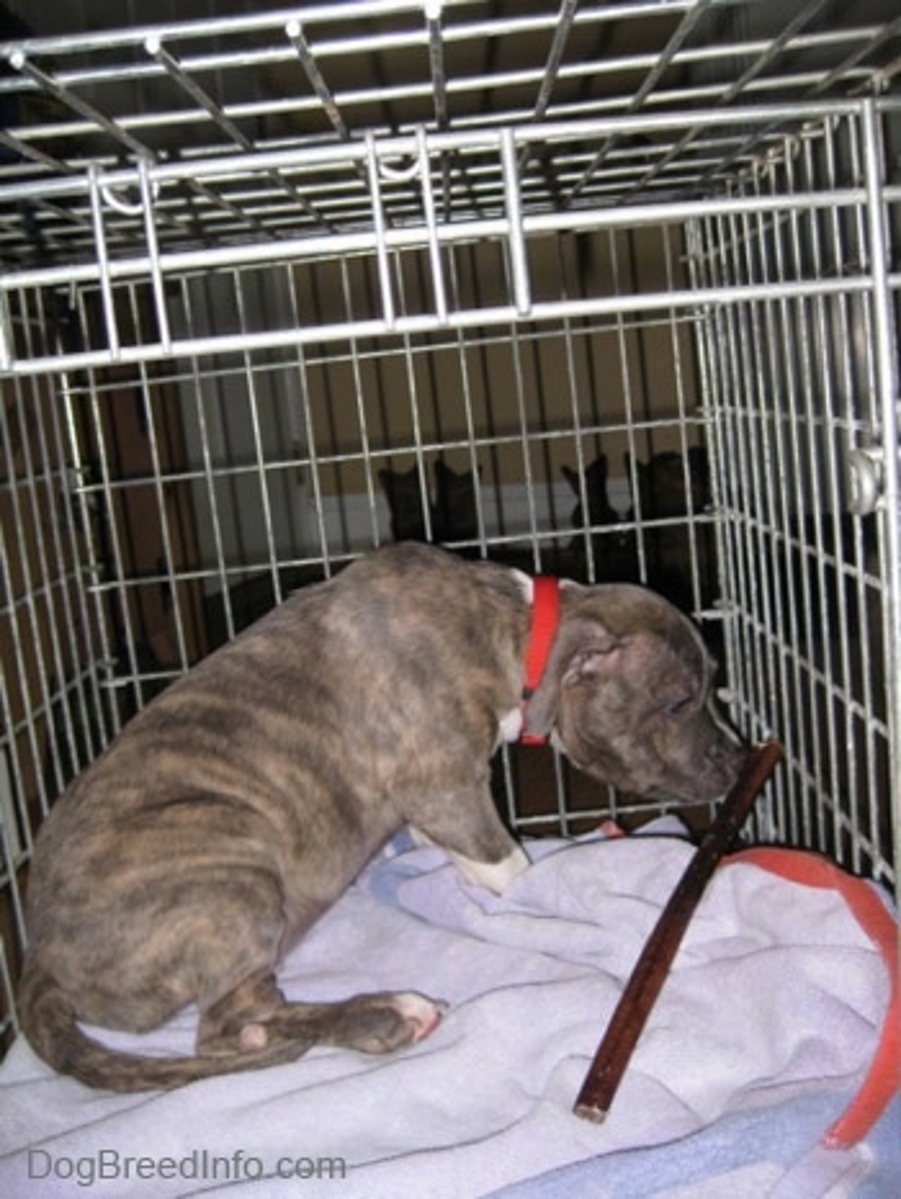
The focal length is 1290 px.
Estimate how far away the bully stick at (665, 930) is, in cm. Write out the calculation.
Endpoints: (767, 743), (581, 1118)
Real size ≈ 19.2 cm
Apparent size = √((767 - 581)² + (1118 - 743)²) = 419 px
Depth = focal length · real size / apparent size = 1290 · 19.2 / 419 = 59.1 cm
